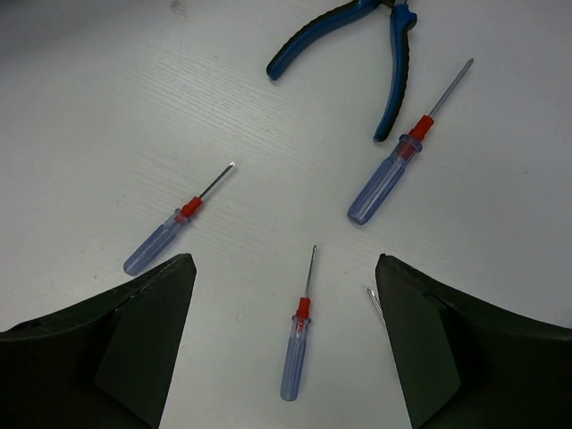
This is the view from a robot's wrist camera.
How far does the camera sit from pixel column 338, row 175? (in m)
0.293 metres.
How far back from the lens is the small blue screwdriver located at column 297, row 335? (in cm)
28.2 centimetres.
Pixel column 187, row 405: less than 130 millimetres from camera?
No.
